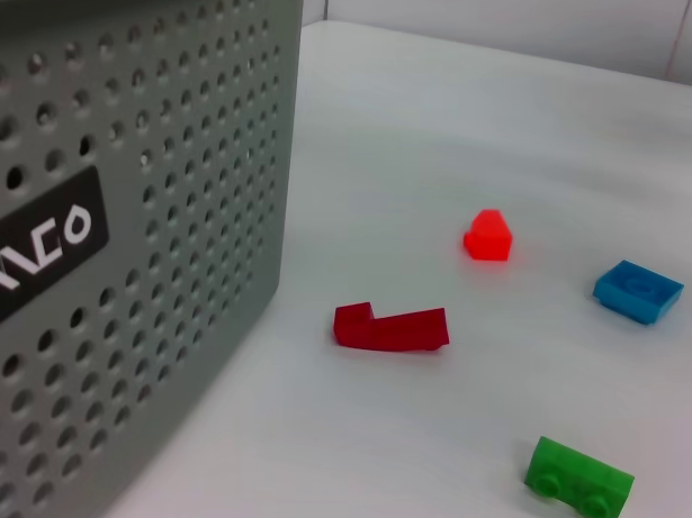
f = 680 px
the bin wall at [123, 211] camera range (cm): 17.2
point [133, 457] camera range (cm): 21.0
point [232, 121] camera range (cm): 21.7
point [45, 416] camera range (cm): 16.4
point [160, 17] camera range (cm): 16.6
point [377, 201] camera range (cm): 42.1
